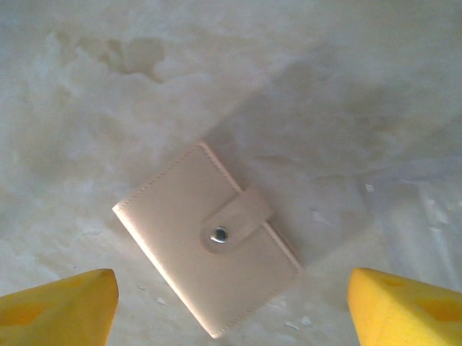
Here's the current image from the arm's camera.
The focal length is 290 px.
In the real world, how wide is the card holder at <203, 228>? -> Around 0.08 metres across.
